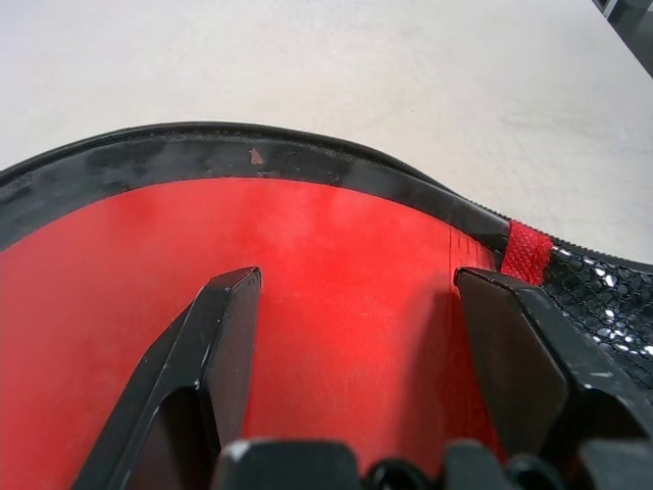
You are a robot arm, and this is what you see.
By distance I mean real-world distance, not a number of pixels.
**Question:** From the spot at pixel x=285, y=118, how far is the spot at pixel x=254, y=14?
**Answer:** Approximately 134 millimetres.

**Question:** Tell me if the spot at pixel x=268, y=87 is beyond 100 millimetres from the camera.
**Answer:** yes

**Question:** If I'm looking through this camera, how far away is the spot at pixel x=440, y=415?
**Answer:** 90 millimetres or so.

